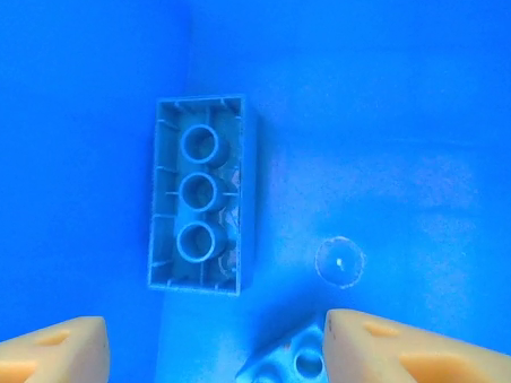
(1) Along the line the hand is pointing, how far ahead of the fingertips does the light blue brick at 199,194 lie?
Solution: Approx. 67 millimeters.
